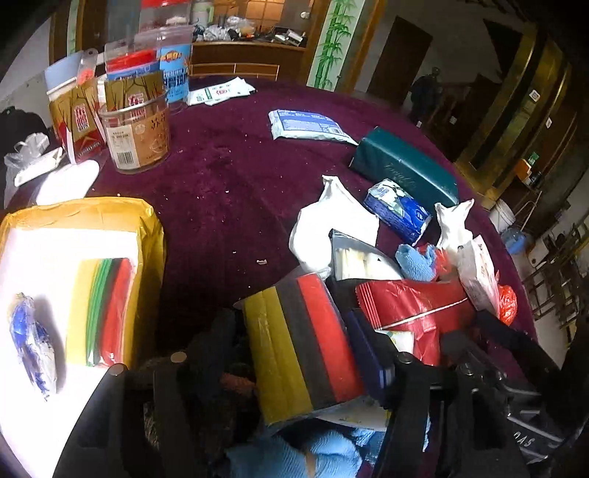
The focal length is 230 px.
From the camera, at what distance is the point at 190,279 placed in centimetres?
15.5

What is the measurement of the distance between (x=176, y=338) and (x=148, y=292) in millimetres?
37

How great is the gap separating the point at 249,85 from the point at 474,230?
0.541 m

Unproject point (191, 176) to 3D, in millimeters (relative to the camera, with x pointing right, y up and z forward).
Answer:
(-105, 81, 213)

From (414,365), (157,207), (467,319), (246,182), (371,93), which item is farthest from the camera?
(371,93)

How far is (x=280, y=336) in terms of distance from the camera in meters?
0.104

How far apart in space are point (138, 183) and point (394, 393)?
0.890 ft

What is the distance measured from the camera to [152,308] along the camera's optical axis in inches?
4.81

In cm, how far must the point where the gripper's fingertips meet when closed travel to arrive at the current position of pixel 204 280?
7.0

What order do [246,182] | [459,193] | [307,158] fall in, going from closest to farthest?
[246,182] → [307,158] → [459,193]

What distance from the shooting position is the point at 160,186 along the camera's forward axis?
7.79 inches

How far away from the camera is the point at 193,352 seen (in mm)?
76

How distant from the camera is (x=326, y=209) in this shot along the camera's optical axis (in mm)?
184

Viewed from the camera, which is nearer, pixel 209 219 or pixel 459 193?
pixel 209 219

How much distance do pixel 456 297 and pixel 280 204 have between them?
0.182 meters

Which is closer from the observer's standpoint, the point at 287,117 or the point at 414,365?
the point at 414,365

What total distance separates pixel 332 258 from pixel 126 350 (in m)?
0.148

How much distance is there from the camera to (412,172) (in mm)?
229

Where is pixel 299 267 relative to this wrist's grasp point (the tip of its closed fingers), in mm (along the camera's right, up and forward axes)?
(7, 24, 46)

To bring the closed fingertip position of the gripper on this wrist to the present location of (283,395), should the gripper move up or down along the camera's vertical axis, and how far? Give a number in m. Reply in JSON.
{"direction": "down", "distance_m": 0.027}

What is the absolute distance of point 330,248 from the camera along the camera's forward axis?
171 millimetres

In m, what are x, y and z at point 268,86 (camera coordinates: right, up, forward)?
(-0.052, 0.391, 0.421)

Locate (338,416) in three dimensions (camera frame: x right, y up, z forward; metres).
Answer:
(0.022, -0.076, 0.084)

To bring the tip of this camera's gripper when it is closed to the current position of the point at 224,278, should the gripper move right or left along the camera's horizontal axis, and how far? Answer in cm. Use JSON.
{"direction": "left", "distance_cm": 4.8}

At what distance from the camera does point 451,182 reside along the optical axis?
237mm

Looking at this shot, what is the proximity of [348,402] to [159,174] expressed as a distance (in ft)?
0.849

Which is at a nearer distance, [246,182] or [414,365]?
[414,365]
